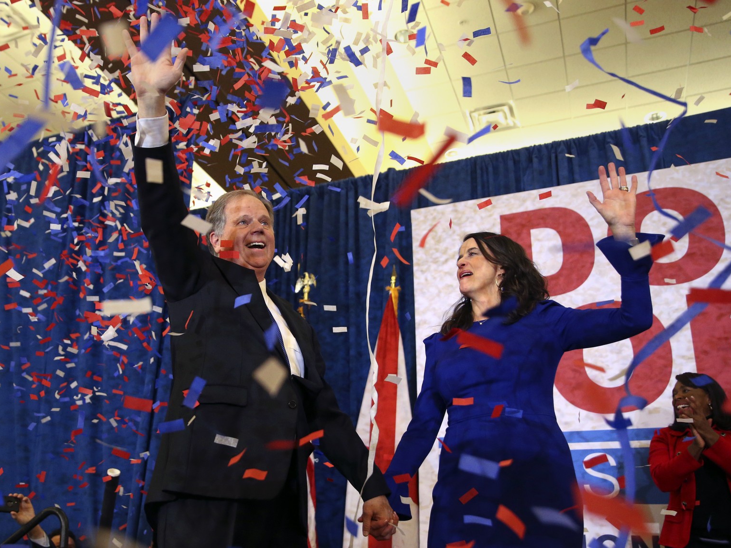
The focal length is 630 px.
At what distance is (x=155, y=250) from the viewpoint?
1267 mm

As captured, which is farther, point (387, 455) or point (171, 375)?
point (171, 375)

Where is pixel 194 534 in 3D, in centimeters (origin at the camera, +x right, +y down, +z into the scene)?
(-32, 48, 116)

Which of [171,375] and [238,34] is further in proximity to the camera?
[171,375]

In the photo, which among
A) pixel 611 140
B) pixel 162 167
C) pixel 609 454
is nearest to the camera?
pixel 162 167

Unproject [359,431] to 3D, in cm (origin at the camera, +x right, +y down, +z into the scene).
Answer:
(-3, 97, 385)

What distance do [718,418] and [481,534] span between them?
5.16 ft

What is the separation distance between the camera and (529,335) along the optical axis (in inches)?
68.5

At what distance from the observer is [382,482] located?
151 centimetres

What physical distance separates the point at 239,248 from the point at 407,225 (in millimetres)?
2703

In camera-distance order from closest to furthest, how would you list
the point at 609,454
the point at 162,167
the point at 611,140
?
the point at 162,167 < the point at 609,454 < the point at 611,140

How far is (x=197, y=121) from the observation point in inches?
158

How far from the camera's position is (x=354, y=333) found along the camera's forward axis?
13.7 ft

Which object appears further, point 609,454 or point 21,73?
point 21,73

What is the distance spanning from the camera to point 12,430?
166 inches

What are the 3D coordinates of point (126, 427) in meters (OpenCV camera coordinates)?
(-1.63, 1.04, 4.26)

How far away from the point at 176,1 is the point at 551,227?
2.40m

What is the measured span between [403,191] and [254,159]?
3.51ft

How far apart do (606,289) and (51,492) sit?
371cm

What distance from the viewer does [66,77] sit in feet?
6.48

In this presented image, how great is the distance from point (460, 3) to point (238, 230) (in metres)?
2.68

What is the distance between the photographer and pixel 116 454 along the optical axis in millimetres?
4082

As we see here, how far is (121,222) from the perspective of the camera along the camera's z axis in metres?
4.50
